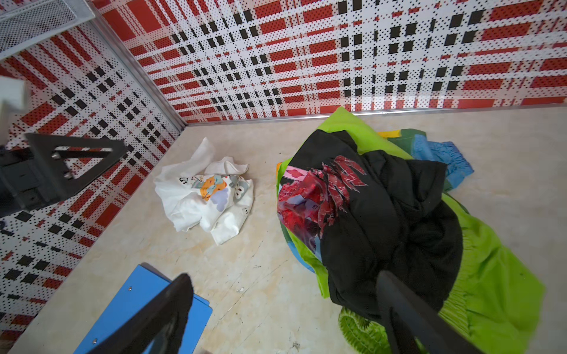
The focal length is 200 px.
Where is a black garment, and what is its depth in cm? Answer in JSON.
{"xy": [396, 231], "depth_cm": 22.2}
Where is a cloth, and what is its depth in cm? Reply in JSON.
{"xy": [209, 199], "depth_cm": 41.6}
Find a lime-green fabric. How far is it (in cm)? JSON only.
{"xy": [493, 304], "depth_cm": 23.8}
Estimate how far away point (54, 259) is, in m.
0.54
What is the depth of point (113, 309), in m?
0.41
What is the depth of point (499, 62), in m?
0.42
